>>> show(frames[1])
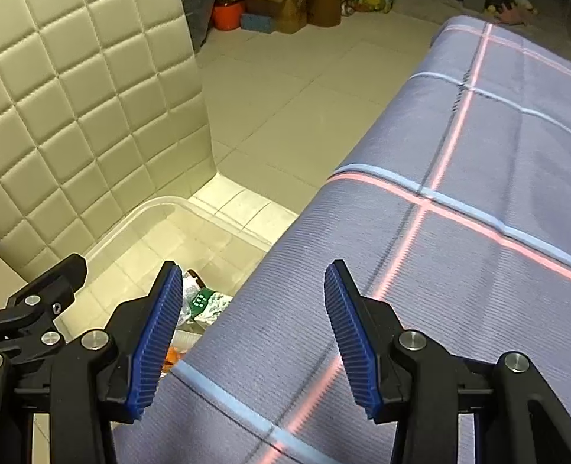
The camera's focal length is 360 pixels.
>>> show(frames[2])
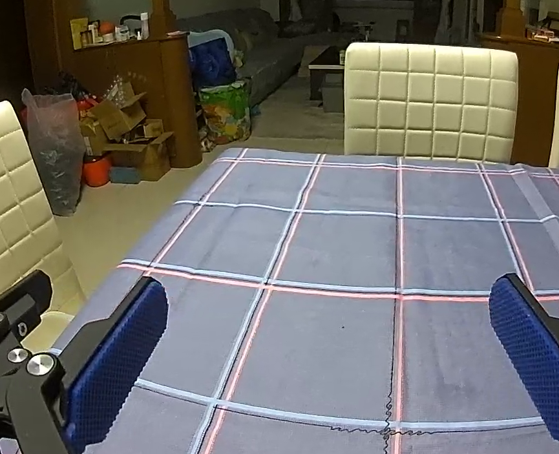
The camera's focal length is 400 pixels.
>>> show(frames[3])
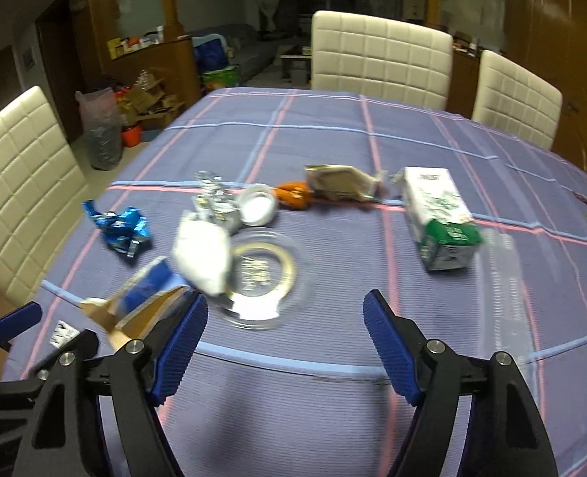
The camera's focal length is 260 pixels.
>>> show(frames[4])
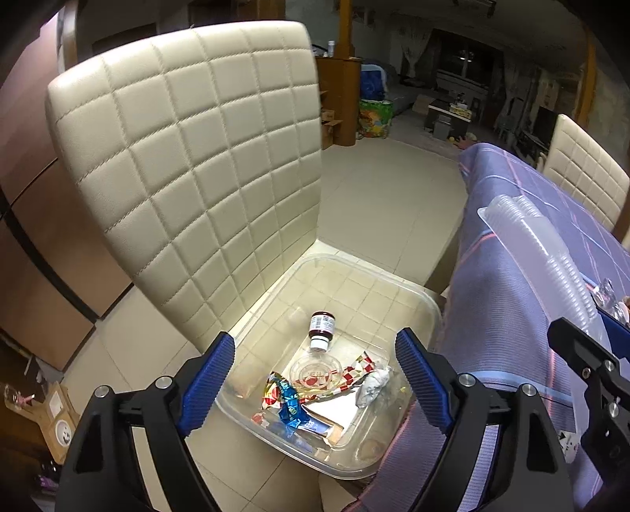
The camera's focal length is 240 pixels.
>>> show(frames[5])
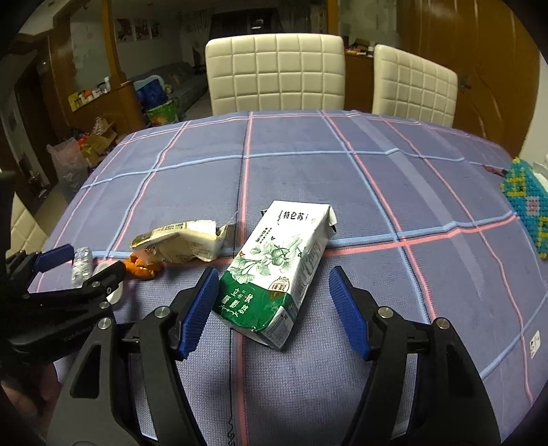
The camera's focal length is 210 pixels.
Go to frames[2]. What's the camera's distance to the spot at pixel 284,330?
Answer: 40.6 centimetres
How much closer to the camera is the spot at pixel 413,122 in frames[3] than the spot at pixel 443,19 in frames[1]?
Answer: 178.3 centimetres
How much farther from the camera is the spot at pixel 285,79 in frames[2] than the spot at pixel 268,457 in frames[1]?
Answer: 423.5 centimetres
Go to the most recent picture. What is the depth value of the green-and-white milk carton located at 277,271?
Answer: 12.3 centimetres
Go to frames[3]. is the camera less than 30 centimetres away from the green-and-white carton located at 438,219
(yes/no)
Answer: yes
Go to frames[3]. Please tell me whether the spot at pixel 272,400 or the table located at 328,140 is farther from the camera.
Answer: the table located at 328,140
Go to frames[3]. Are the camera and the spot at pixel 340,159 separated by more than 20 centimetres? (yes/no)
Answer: yes
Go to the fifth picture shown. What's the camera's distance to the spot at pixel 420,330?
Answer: 6.5 centimetres
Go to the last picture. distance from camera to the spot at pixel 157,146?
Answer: 35.2 centimetres
